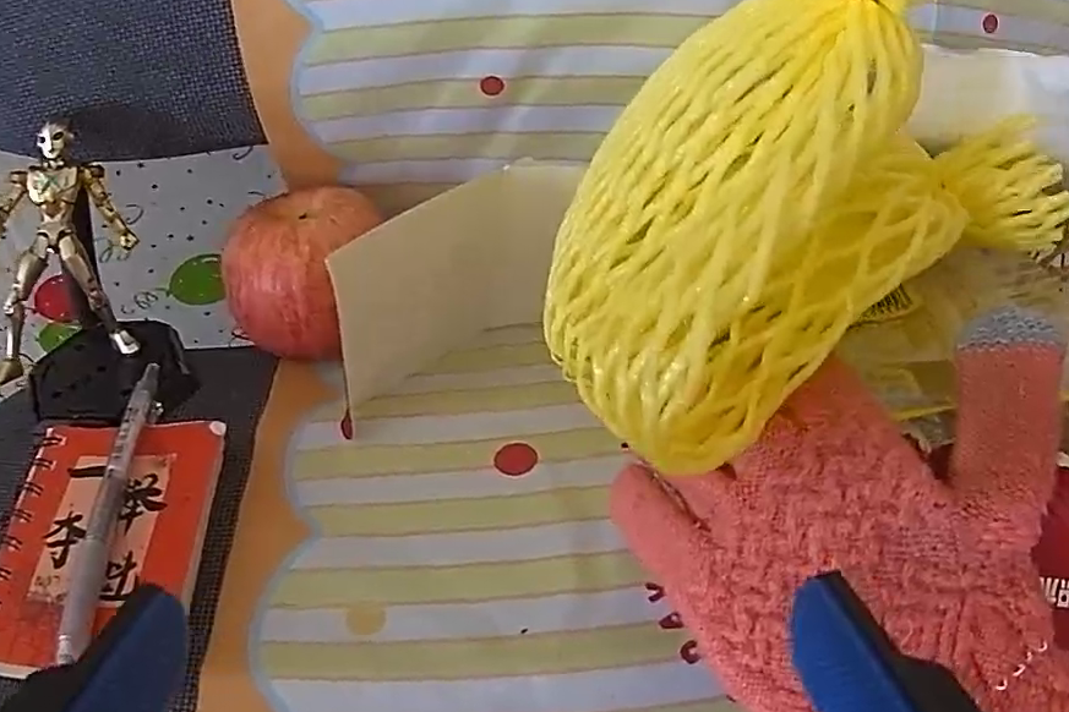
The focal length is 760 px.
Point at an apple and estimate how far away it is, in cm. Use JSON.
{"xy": [294, 269], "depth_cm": 27.8}
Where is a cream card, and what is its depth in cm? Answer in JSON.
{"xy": [416, 294], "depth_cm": 27.1}
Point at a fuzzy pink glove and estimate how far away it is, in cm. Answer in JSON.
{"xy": [833, 538], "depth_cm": 15.6}
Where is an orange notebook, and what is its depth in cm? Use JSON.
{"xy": [175, 487], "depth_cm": 24.4}
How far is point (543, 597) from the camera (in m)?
0.219
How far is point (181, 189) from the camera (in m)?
0.452
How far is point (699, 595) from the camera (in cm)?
17.3
